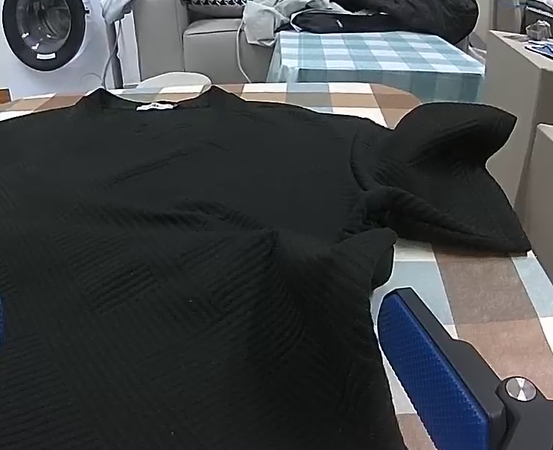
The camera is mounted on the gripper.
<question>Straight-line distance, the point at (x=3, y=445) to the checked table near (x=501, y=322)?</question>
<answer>About 12 in.</answer>
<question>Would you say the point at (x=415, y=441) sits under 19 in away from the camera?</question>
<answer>Yes.</answer>
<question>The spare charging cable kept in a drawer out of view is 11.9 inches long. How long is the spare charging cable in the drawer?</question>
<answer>11.9 inches</answer>
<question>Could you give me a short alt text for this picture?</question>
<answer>A black short-sleeved top lies spread on a checked cloth, with a washing machine in the background.</answer>
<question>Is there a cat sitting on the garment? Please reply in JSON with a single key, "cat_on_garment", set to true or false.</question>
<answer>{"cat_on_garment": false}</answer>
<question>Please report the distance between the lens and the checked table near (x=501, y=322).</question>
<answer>About 11 in.</answer>
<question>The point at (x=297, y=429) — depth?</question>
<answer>About 8 in.</answer>
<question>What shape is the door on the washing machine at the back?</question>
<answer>The washing machine's door is round.</answer>
